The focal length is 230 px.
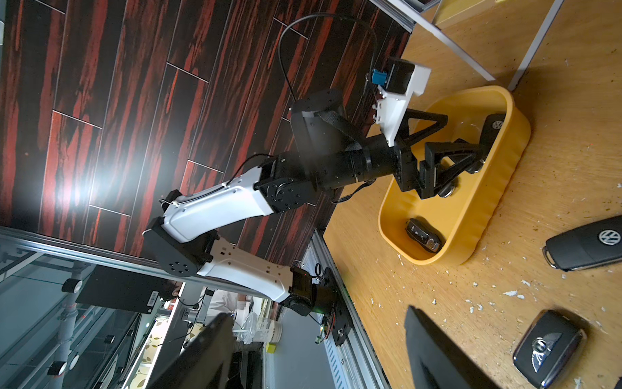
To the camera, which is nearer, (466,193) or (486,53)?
(466,193)

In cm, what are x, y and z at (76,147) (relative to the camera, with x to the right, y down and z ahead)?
(-67.2, -12.6, 65.7)

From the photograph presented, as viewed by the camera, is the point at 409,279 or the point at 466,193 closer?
the point at 466,193

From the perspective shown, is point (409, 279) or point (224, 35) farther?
point (224, 35)

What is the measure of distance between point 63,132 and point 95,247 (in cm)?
34.2

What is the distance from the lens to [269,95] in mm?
708

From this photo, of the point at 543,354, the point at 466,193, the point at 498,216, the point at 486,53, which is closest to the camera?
the point at 543,354

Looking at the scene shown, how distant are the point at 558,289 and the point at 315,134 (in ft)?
0.99

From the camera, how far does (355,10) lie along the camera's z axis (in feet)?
2.21

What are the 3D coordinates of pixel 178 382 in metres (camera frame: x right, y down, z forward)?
(-0.037, 0.048, 0.063)

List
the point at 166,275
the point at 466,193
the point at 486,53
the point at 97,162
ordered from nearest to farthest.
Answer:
the point at 466,193
the point at 486,53
the point at 97,162
the point at 166,275

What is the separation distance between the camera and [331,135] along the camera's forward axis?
297 millimetres

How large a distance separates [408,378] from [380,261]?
190mm

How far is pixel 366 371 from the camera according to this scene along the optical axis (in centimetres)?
42.8

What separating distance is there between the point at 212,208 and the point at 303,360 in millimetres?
539

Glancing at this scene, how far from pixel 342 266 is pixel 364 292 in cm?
12.1

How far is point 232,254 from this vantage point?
0.46 meters

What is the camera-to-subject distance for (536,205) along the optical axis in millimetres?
264

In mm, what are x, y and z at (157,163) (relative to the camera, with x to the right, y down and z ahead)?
(-476, -89, 709)

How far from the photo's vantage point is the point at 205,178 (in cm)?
75.0

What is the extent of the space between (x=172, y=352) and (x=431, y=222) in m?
1.01

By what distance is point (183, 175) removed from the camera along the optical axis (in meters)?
0.73

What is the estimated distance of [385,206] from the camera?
43.1 cm
